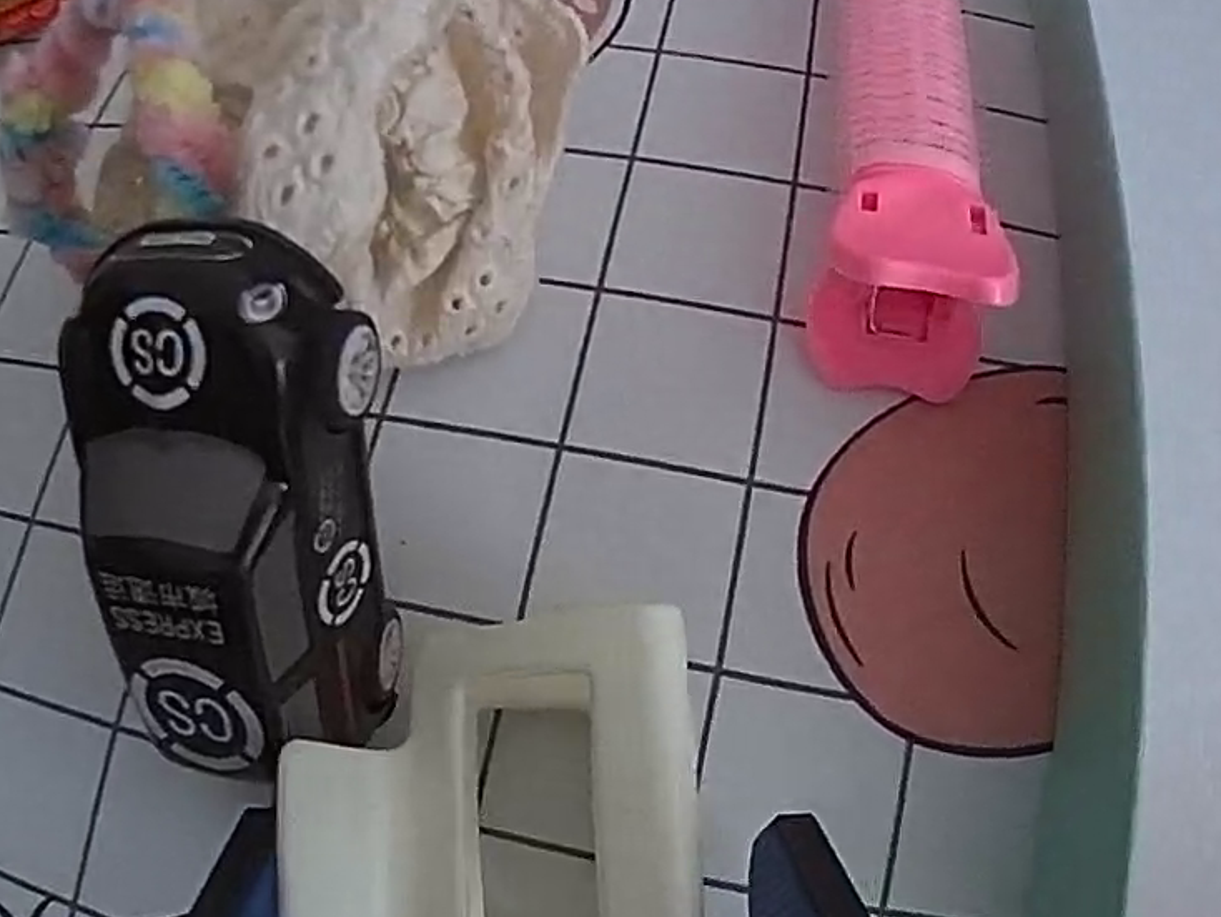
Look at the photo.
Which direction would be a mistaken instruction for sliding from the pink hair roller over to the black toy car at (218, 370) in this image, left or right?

Right.

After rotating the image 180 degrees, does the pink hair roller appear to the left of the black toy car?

Yes.

